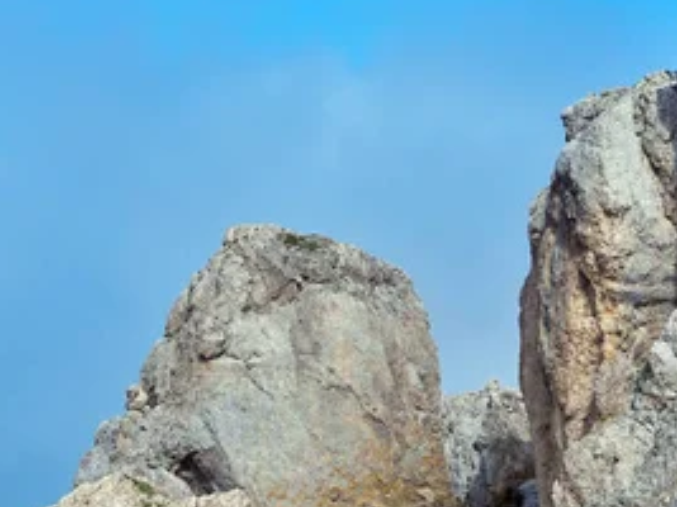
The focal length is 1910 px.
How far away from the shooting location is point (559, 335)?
75.9m

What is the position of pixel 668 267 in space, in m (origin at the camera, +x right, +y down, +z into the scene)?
(12.65, 0.53, 73.38)

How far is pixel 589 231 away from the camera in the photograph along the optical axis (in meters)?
73.6

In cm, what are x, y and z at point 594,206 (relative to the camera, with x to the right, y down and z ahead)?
(983, -180, 7341)

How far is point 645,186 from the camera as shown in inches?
2901

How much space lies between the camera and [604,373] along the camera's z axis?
241ft

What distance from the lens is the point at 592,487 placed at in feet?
213

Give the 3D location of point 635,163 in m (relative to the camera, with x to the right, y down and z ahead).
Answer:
(11.49, -3.48, 73.98)

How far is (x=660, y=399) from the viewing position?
65.4m

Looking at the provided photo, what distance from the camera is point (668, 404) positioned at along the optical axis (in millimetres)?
64998

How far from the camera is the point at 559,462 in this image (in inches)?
3003

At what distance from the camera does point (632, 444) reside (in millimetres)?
65040
